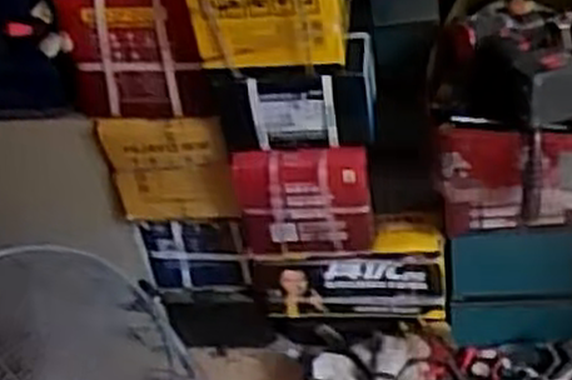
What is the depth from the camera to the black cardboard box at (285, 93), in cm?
129.1
